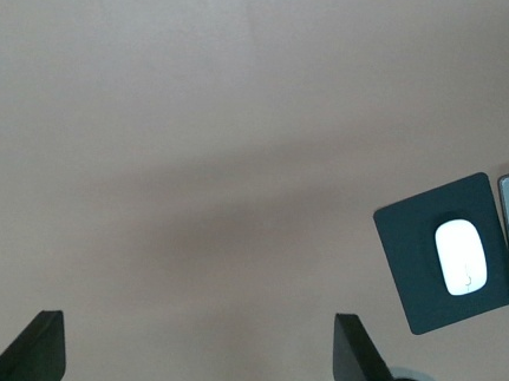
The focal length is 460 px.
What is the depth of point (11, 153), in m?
0.605
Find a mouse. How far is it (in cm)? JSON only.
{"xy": [457, 238], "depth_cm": 61.7}
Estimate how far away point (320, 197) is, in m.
0.619
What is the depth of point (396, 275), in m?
0.642
